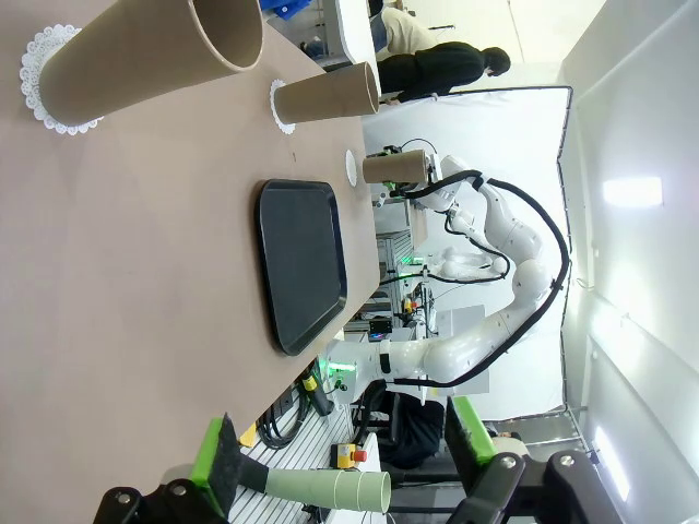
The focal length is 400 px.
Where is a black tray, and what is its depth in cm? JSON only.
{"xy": [299, 237], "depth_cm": 65.2}
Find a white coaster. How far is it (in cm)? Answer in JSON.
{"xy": [51, 38], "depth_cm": 20.4}
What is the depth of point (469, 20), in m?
3.509
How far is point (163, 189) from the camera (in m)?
0.349
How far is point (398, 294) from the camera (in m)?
2.565
